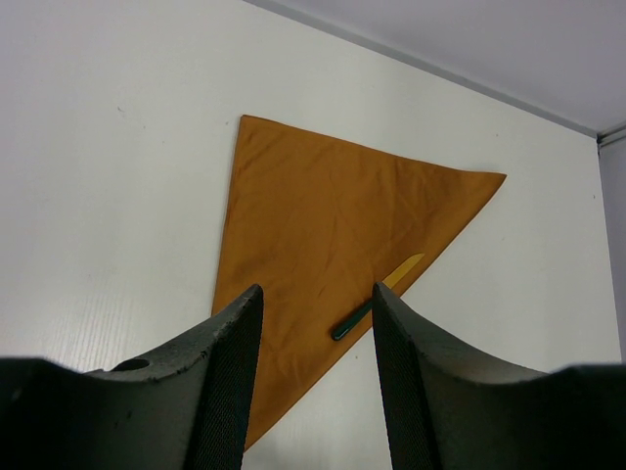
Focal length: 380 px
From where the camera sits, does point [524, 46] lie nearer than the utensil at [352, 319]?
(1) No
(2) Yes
1
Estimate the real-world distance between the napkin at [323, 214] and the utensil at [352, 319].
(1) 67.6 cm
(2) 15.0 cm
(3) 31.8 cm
2
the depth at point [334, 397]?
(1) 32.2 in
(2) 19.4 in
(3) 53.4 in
2
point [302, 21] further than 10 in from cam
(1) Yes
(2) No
1
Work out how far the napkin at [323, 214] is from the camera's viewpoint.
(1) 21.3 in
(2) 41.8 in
1
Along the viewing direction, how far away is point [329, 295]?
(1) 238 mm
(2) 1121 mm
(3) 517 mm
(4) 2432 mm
3
